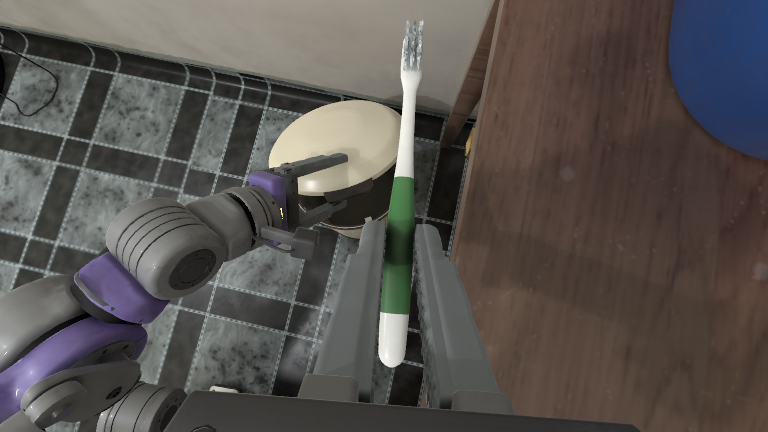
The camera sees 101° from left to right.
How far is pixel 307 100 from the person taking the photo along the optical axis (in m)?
1.028

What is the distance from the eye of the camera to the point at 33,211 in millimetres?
1001

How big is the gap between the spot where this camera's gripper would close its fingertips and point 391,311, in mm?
38

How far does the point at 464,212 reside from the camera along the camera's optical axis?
0.210 metres

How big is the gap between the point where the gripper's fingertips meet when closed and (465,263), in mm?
60

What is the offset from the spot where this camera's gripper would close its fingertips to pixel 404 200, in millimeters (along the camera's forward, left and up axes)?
(-1, -2, 19)

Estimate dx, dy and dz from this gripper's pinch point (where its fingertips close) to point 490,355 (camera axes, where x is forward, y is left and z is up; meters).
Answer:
(0.029, -0.057, -0.074)

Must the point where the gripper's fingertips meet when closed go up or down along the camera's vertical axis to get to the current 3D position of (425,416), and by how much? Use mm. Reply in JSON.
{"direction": "down", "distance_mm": 24}

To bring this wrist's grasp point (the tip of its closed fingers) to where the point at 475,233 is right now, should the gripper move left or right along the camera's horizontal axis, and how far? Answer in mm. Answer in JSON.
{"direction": "right", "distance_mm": 51}

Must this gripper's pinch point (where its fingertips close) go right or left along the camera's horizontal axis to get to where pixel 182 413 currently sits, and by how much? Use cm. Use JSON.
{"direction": "left", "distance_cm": 4.2}

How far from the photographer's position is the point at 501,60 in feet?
0.726

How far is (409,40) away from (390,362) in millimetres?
181

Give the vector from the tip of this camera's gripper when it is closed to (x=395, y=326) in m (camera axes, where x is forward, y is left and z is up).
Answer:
(-0.014, 0.003, -0.042)

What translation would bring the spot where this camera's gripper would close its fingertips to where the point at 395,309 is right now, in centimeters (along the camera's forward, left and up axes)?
(-1.3, 0.3, -3.4)

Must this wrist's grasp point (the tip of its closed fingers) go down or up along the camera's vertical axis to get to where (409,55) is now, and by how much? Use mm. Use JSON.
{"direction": "up", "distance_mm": 107}

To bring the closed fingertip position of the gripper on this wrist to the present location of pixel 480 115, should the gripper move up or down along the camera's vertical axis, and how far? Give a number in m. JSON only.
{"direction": "up", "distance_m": 0.082}

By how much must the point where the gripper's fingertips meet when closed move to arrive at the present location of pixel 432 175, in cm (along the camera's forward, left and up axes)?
(82.1, -14.1, 13.6)

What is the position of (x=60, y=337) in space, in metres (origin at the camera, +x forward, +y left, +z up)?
(0.224, 0.226, -0.085)
